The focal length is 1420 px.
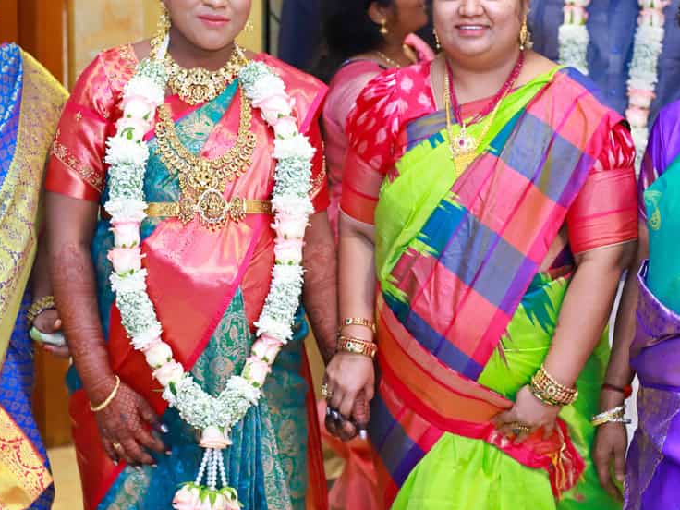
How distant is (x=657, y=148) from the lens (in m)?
2.74

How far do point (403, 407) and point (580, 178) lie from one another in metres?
0.58

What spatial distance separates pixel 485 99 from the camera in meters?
2.81

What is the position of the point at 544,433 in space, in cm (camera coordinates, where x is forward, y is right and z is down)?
(281, 40, 35)

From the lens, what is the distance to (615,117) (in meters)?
2.78

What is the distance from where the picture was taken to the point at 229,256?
9.27ft

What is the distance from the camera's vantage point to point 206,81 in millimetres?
2847

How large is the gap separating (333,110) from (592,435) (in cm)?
128

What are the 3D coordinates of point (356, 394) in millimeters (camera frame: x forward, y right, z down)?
(2852, 32, 278)

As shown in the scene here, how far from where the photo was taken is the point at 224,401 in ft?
9.26

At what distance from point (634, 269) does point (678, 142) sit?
278 millimetres

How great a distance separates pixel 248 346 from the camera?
2.87 metres

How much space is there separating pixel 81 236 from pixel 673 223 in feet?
3.75

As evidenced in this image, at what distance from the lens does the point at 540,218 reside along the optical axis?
274 cm

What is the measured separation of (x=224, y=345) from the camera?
2.85m

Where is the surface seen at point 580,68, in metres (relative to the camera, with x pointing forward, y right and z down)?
(4.37, 0.74, -0.57)

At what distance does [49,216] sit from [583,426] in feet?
3.78

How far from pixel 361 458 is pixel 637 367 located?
4.17ft
